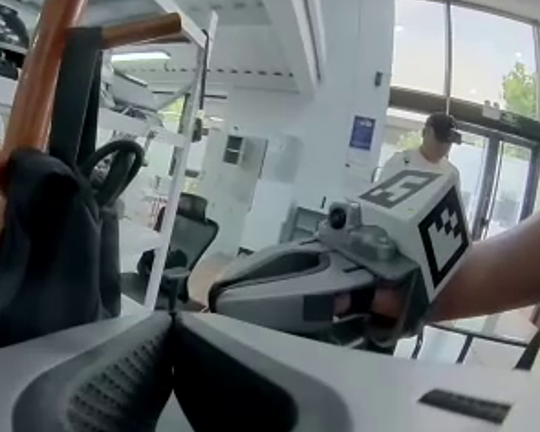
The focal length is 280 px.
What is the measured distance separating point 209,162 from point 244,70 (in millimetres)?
1645

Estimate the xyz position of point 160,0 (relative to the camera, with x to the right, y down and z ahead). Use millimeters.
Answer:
(-306, -690, 676)

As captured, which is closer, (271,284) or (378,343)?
(271,284)

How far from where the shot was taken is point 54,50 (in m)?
0.134

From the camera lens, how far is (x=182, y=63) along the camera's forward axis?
3.746 metres

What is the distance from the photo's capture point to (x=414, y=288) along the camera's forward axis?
8.36 inches

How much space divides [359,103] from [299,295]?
4617 mm

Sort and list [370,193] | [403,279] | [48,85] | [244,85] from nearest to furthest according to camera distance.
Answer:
[48,85] → [403,279] → [370,193] → [244,85]

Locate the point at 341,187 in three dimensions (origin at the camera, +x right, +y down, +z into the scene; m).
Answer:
(1.113, -0.425, 4.455)

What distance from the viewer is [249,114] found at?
169.52 inches

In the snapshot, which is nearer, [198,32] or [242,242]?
[198,32]

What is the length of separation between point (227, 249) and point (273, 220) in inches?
34.12

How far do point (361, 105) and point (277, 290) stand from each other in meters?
4.619

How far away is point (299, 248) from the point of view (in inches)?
9.74

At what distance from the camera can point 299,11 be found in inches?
82.79

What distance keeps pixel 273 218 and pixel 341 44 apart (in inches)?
116.70

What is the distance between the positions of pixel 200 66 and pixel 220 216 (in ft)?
11.248

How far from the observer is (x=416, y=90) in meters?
4.300

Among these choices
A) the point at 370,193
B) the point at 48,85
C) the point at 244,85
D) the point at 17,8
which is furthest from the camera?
the point at 244,85

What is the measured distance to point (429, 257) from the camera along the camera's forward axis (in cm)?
20.8

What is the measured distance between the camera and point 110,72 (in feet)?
2.593

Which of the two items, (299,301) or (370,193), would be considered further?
(370,193)

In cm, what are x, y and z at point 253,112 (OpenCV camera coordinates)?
(-20.8, -165.1, 430.4)
